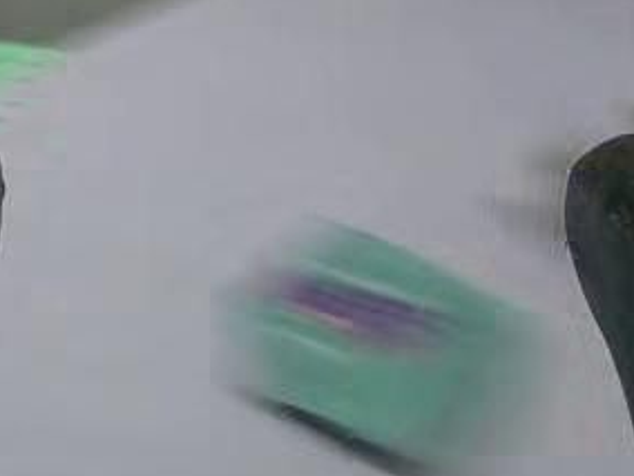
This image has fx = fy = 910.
Point (135, 309) vs point (222, 434), which is nearer the lens? Answer: point (222, 434)
Need depth of point (208, 224) from the camera. Use metres. Digits only. Answer: 0.301
depth of the small teal packet near (378, 334)
Use metres. Digits only. Answer: 0.256
which one closer to camera, point (460, 343) or point (632, 410)? Answer: point (632, 410)
Can you tell how far point (443, 389) is from the camera? Use metres. Digits only. Answer: 0.244
